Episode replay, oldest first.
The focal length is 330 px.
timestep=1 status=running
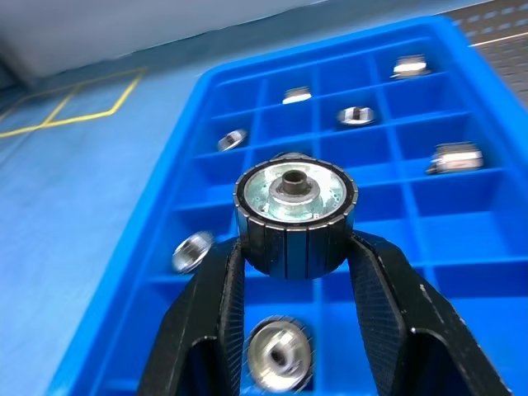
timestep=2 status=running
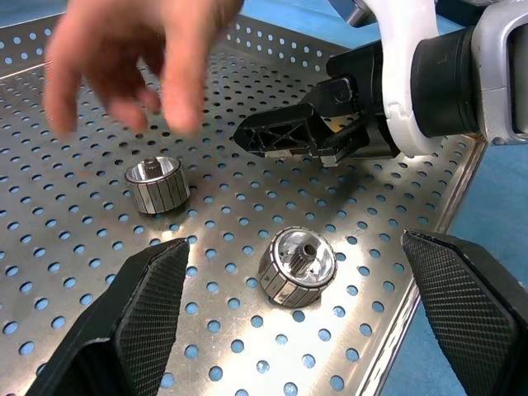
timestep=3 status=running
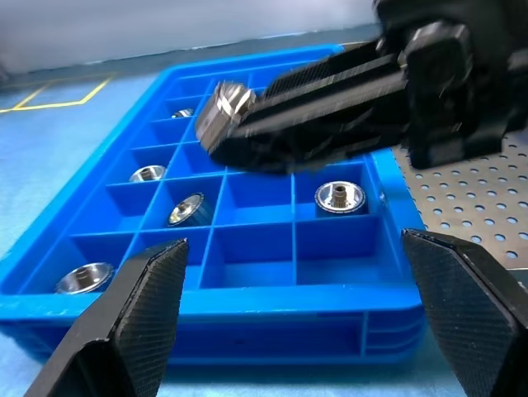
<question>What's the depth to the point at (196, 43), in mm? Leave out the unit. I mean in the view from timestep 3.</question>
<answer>663</answer>
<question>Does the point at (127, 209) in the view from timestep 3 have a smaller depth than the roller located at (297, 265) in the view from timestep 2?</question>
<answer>no</answer>
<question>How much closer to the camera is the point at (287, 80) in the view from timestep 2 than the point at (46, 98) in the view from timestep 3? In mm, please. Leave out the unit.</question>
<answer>237</answer>
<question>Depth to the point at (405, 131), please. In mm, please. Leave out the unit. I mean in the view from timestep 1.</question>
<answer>207</answer>
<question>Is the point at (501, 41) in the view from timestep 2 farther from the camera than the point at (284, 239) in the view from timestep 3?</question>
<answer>no</answer>
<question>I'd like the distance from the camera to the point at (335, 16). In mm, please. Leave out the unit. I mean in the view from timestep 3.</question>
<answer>622</answer>
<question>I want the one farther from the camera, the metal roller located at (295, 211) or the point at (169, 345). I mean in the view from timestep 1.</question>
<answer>metal roller located at (295, 211)</answer>
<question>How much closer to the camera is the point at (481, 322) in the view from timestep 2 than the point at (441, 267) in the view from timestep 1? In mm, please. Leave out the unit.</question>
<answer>76</answer>
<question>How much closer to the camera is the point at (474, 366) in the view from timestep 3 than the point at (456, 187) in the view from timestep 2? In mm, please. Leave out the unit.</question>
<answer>160</answer>
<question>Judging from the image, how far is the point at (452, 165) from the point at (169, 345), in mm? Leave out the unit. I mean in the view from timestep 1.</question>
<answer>182</answer>
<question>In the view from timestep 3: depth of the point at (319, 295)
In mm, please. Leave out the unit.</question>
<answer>130</answer>
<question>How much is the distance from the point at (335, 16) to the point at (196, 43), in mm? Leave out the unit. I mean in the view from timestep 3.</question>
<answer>283</answer>
